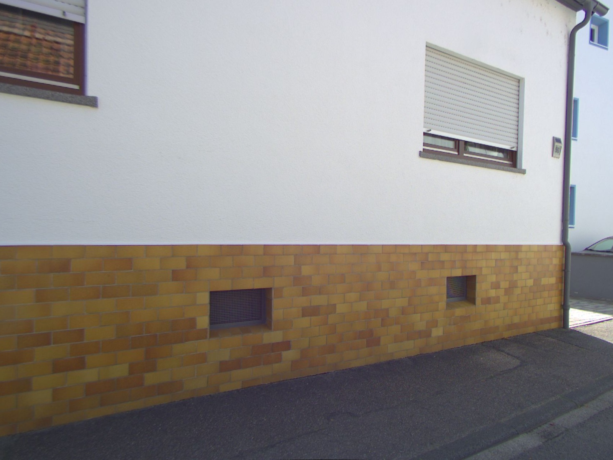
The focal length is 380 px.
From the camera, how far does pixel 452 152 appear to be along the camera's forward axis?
4795 mm

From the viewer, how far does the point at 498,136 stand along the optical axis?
520 centimetres

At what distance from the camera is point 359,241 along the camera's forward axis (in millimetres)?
4039

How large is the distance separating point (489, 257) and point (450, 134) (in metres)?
1.73

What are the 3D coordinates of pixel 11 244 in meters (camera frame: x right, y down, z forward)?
(-2.00, 0.10, 2.68)

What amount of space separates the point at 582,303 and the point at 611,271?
1543mm

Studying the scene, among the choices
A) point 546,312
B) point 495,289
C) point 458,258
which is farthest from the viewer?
point 546,312

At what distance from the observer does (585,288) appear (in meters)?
8.95

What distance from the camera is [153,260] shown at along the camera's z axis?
3.07 m

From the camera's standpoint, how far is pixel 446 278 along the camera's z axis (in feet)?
15.9

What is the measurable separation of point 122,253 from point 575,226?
47.0 feet

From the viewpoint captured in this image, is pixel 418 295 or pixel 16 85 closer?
pixel 16 85

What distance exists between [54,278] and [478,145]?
5.36 m

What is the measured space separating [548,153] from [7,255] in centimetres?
663

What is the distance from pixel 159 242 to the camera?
3.11 meters

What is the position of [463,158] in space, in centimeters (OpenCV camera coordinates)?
(199, -87, 469)

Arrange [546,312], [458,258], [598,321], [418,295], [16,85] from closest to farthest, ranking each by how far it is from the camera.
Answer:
[16,85] < [418,295] < [458,258] < [546,312] < [598,321]

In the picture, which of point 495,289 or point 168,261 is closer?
point 168,261

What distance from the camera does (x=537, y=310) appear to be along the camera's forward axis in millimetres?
5585

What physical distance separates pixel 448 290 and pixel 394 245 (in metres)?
1.24

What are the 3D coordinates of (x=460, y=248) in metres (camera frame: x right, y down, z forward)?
(1.99, 0.23, 4.77)

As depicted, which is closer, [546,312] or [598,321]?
[546,312]

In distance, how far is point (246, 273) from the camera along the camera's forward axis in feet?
11.2
